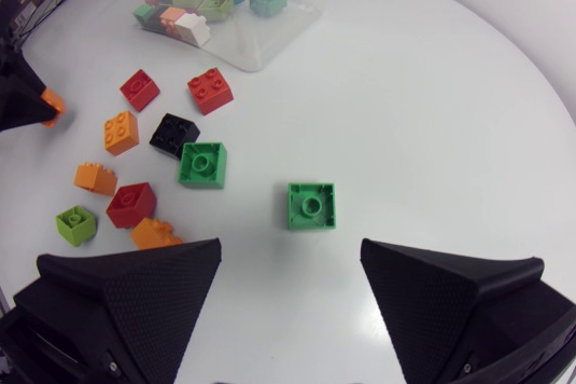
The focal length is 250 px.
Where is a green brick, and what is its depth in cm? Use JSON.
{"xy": [311, 195], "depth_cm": 16.9}
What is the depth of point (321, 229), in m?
0.18
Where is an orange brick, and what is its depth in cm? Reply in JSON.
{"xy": [121, 129], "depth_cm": 18.1}
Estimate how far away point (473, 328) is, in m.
0.04
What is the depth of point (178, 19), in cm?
19.1
